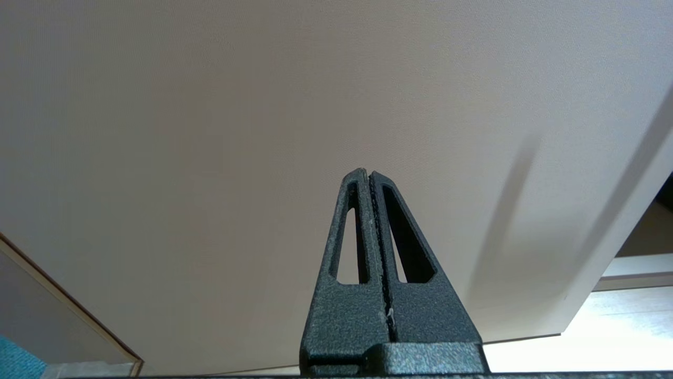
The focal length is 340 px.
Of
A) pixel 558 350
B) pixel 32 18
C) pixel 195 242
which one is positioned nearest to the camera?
pixel 32 18

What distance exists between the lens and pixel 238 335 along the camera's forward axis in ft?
2.309

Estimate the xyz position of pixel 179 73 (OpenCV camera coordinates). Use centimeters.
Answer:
(-16.4, -12.6, 35.5)

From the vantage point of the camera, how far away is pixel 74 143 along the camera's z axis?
405 mm

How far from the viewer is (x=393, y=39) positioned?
339mm

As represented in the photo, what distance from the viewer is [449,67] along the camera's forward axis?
36.0 centimetres

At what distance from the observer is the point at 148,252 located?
1.745 feet

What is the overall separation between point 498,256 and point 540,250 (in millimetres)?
70

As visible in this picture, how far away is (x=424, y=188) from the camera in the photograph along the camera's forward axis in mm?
466

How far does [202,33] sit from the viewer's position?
330mm

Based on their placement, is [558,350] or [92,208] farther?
[558,350]

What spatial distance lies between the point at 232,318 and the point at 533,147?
1.927 feet

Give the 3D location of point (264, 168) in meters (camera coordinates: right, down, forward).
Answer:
(-0.092, -0.033, 0.435)

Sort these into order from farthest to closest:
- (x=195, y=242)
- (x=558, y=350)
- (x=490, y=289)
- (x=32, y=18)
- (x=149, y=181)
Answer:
(x=558, y=350) → (x=490, y=289) → (x=195, y=242) → (x=149, y=181) → (x=32, y=18)

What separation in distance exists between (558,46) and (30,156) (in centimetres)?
61.5

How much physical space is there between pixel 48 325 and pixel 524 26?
0.932 metres

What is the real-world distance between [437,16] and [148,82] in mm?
304

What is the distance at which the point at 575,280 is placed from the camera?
629 millimetres

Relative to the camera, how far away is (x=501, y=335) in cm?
75.3

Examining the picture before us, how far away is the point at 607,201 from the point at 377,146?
1.196ft

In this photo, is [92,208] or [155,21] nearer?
[155,21]

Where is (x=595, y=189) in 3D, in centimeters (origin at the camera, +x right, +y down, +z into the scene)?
(36.9, -0.7, 48.1)

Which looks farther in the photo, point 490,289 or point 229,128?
point 490,289
